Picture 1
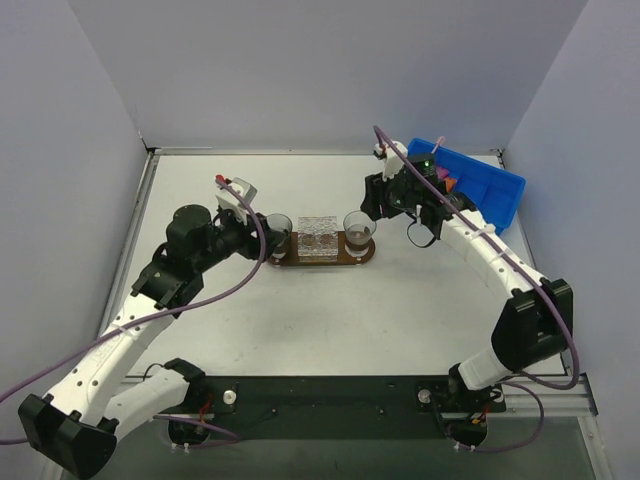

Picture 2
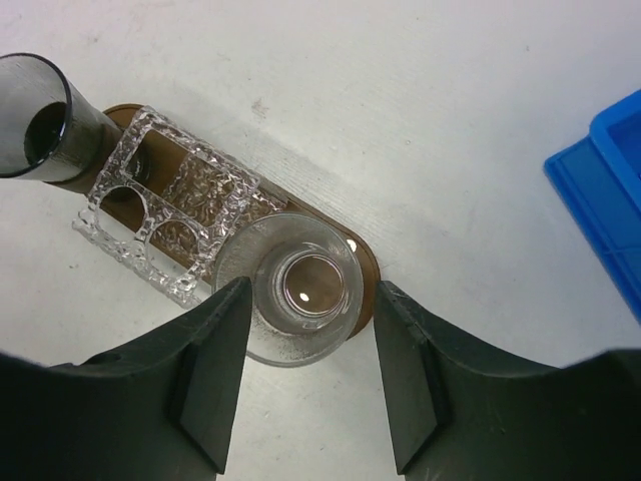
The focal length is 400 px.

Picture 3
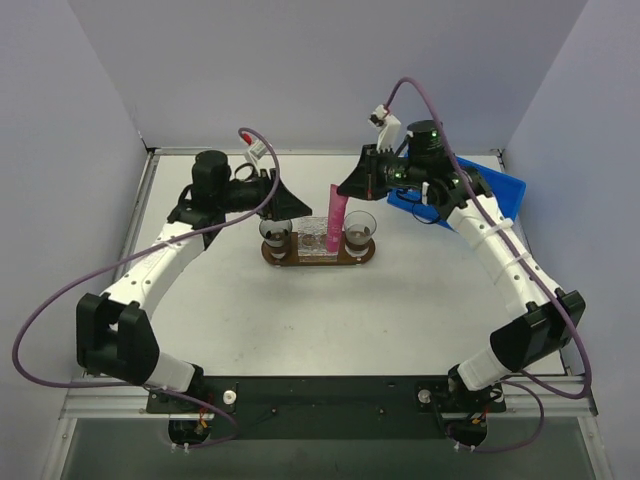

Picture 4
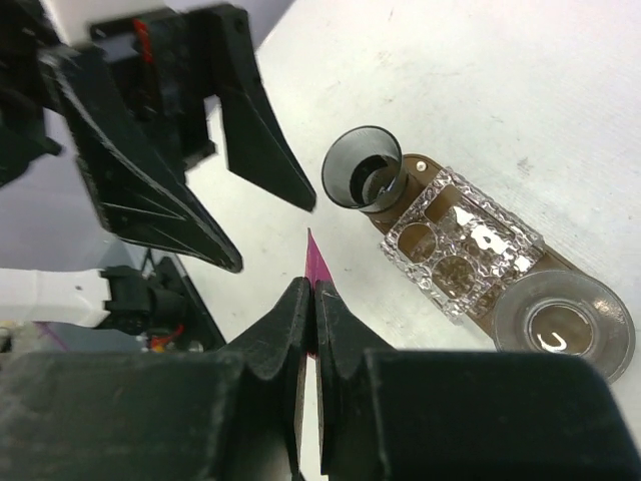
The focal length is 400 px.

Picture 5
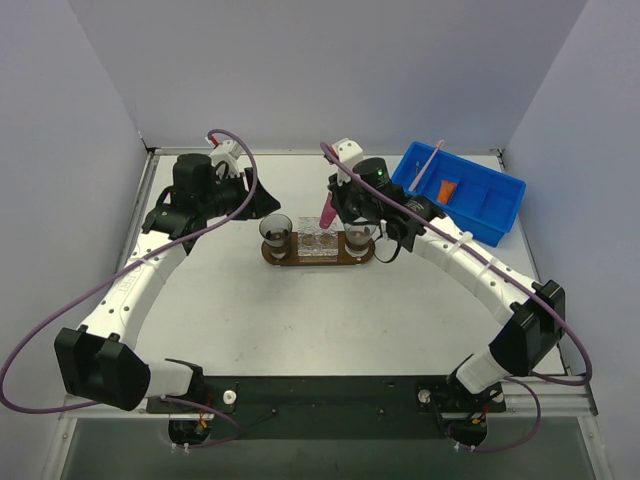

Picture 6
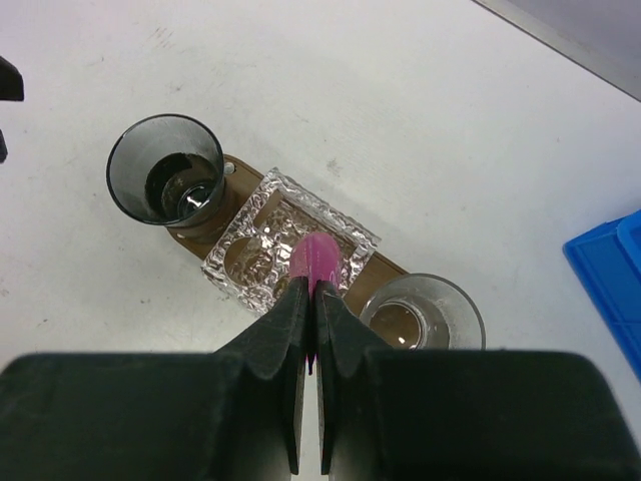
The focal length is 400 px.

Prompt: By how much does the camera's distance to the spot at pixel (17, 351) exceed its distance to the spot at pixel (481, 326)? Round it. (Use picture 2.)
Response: 6 cm.

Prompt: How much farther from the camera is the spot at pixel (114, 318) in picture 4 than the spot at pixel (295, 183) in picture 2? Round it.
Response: 18 cm.

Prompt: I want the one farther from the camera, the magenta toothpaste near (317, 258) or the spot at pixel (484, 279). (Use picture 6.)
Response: The spot at pixel (484, 279).

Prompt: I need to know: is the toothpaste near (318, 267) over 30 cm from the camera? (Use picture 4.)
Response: No.

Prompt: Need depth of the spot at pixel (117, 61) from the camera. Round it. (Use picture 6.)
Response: 44 cm.

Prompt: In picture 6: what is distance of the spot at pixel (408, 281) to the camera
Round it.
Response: 27 cm.

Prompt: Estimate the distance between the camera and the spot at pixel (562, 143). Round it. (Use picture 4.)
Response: 40 cm.

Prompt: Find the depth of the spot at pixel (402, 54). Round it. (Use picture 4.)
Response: 53 cm.

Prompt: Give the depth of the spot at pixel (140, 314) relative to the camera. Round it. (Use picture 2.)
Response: 36 cm.

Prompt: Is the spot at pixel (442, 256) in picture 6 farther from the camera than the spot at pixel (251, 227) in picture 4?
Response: No.

